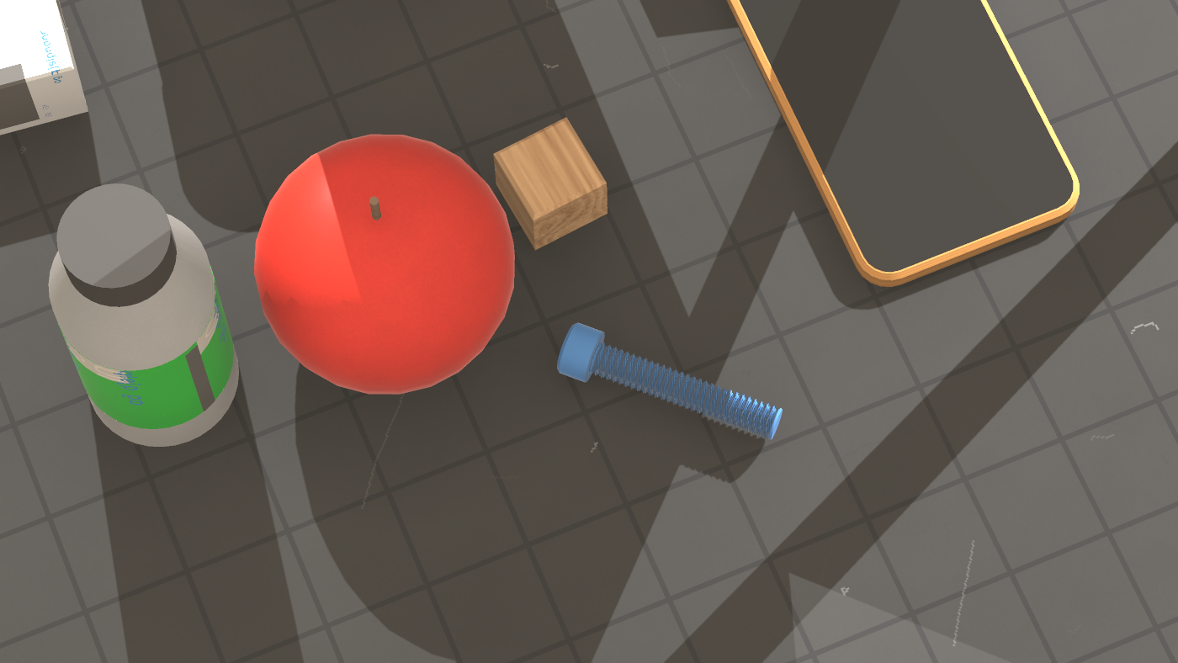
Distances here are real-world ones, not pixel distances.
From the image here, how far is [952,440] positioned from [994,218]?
0.223 ft

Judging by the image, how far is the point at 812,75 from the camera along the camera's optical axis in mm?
1034

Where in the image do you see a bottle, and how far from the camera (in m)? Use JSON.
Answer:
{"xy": [142, 317], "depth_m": 0.928}

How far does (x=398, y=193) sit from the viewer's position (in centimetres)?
95.7

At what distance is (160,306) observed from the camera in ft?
3.045

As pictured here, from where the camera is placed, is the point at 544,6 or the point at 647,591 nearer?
the point at 647,591

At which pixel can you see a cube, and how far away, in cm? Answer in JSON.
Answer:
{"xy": [550, 183], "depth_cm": 100.5}

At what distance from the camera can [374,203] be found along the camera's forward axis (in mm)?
944

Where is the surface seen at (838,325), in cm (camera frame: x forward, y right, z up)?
(101.3, 7.3, 0.2)

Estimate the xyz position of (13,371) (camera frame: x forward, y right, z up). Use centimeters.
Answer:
(101.2, -16.7, -1.2)

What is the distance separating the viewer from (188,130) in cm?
104.0

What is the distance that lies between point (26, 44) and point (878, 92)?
0.824ft

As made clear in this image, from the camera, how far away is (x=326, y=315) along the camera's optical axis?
955 mm

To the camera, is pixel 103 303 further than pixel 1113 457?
No

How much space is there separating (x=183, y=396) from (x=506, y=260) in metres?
0.098

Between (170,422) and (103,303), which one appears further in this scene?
(170,422)

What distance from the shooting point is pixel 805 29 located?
3.413 ft

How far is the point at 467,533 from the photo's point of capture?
0.991 meters

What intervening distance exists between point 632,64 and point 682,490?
0.448 feet
